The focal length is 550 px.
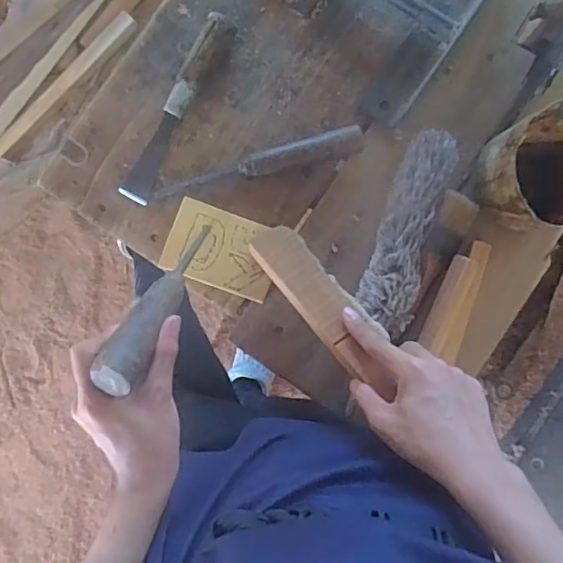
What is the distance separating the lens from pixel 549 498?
2.338 ft

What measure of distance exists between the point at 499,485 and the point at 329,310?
207 millimetres

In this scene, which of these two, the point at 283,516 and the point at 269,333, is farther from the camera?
the point at 269,333

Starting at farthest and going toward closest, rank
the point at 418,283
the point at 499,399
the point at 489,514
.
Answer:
the point at 499,399, the point at 418,283, the point at 489,514

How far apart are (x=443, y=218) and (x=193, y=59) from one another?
325mm

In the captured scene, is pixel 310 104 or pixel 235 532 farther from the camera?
pixel 310 104

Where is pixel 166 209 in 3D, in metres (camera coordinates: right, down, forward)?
(-0.133, -0.084, 0.635)

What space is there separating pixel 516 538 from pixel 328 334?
224 millimetres

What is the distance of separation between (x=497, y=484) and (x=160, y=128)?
19.03 inches

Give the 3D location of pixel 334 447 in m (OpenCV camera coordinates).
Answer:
(0.048, 0.151, 0.522)

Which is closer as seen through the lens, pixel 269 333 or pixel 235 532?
pixel 235 532

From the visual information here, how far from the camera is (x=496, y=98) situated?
2.135 feet

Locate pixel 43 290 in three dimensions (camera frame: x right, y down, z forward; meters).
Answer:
(-0.623, 0.022, 1.424)

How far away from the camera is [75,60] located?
1422 millimetres

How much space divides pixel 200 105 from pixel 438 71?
0.279 meters

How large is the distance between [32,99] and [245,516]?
137.2cm

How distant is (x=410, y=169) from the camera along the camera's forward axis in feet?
1.970

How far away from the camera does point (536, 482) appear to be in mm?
713

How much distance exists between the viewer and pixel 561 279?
74.6 centimetres

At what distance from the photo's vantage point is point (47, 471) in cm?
148.9

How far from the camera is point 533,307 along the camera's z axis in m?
0.760

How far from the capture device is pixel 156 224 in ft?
2.086

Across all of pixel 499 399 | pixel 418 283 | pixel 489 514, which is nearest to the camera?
pixel 489 514
